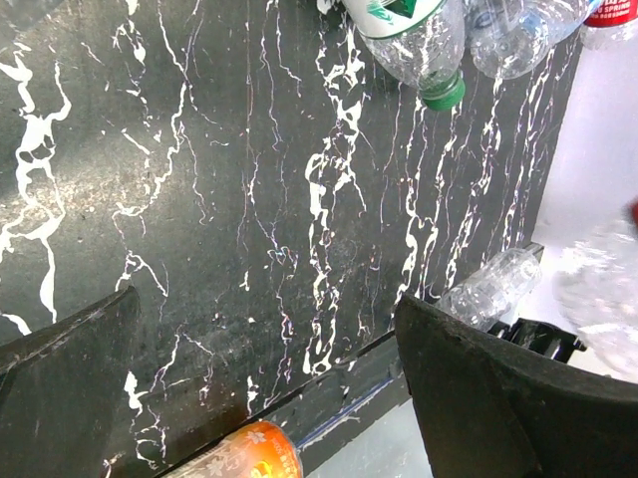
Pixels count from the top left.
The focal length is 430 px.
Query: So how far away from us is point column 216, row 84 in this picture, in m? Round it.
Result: 0.24
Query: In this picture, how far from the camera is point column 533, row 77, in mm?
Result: 558
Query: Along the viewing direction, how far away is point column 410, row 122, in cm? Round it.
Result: 39
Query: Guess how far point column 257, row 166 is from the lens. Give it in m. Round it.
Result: 0.28
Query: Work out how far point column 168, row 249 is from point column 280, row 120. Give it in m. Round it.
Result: 0.11
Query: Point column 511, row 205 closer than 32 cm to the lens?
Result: no
